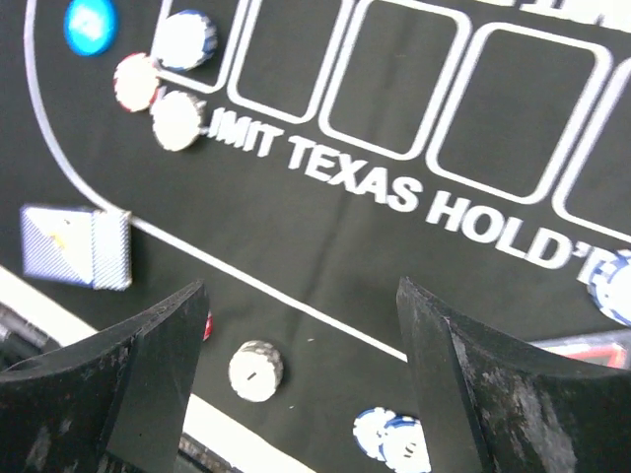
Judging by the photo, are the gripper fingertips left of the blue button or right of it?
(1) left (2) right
2
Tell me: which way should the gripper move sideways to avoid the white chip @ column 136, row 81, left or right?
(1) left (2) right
2
